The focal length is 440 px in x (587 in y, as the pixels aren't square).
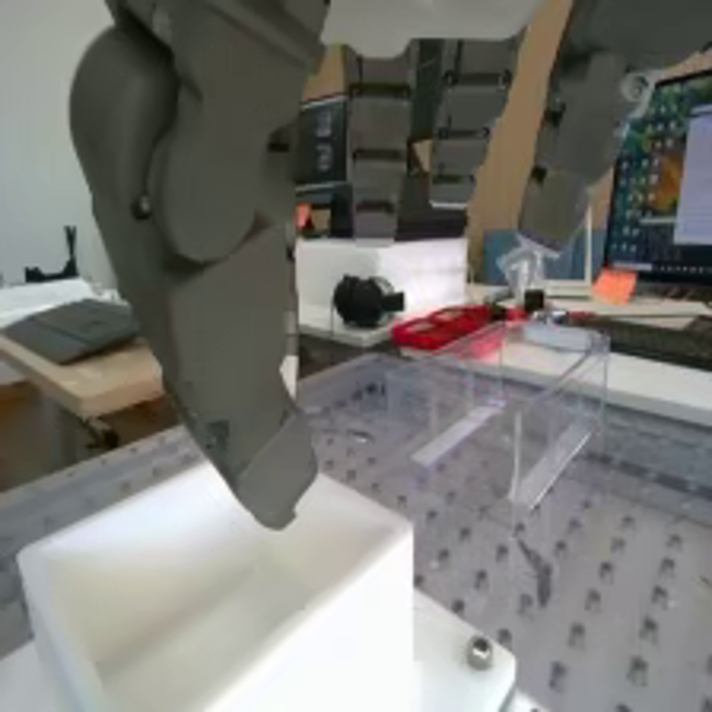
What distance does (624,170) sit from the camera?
99.5cm

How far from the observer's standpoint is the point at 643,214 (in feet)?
3.158

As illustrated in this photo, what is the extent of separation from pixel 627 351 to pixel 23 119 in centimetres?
368.9

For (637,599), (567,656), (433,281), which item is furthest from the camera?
(433,281)

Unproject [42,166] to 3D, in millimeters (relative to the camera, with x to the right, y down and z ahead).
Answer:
(-2214, -985, 3009)

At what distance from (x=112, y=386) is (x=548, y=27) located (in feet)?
8.910

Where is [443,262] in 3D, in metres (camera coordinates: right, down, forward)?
(0.256, -0.215, 1.349)

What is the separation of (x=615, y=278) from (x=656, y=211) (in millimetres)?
131

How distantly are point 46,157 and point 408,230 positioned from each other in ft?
9.921

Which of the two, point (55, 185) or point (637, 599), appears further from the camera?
point (55, 185)

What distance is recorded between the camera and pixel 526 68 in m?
2.602

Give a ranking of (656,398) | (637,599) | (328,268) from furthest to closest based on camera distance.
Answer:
(328,268), (656,398), (637,599)

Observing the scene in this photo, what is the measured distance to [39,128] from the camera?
298.1 centimetres

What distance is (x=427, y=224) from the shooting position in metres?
1.301

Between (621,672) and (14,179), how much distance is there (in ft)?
12.454

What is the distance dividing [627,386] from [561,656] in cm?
58.2

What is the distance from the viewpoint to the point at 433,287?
1324mm

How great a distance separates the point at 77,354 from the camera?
0.923 meters

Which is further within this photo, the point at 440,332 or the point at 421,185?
the point at 421,185

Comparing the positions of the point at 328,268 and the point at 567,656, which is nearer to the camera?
the point at 567,656

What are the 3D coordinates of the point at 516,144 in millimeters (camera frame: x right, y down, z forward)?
(972, -986, 2703)

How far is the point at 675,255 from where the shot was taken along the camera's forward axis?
36.06 inches

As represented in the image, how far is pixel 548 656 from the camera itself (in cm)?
18.5
